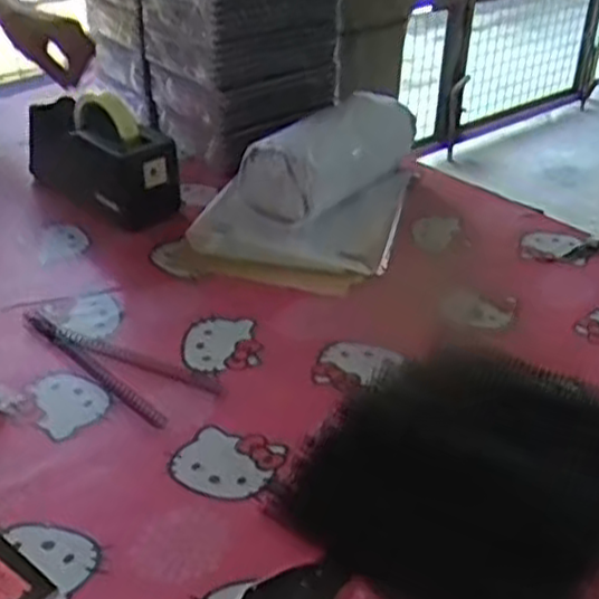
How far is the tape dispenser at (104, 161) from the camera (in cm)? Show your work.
Endpoints: (28, 114), (181, 196)
Physical span ≈ 19.7 cm
Span in pixels = √((181 - 28)² + (196 - 114)²) = 174 px
Focal length ≈ 830 px
Depth = focal length × physical span / span in pixels = 830 × 19.7 / 174 = 94.0 cm
